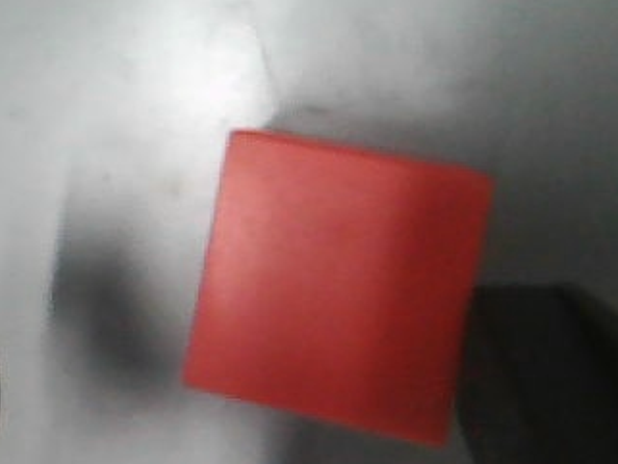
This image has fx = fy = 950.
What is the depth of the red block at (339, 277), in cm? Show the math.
Real size ≈ 3.5 cm
Endpoints: (312, 417), (364, 150)
Apparent size = √((364 − 312)² + (417 − 150)²) = 272 px
Depth = focal length × real size ÷ apparent size = 950 × 3.5 ÷ 272 = 12.2 cm
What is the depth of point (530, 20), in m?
0.164
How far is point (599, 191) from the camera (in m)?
0.159
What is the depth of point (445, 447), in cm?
16.4
